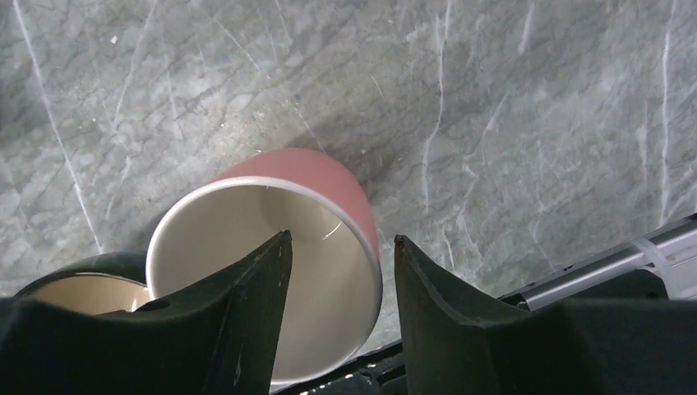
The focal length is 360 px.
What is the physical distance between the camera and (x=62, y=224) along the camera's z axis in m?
0.230

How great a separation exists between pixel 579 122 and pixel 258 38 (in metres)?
0.189

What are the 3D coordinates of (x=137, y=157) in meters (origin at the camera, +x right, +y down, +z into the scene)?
(-0.133, -0.023, 0.216)

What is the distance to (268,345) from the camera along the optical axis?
11.2 cm

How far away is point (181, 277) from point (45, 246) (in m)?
0.172

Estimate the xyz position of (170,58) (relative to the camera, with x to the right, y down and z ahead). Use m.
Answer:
(-0.104, -0.077, 0.199)

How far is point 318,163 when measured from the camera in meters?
0.169

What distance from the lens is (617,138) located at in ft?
0.680

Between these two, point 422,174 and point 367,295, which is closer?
point 367,295

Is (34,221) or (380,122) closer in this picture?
(380,122)

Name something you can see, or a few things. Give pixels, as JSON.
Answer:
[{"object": "pink mug", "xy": [311, 177]}]

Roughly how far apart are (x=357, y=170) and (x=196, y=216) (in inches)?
4.05

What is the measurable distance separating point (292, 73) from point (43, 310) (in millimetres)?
183

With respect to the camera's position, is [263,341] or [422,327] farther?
[263,341]

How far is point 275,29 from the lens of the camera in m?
0.194

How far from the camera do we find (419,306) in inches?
3.47

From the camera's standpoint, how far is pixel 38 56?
0.200 metres

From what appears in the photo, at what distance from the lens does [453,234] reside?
227 millimetres
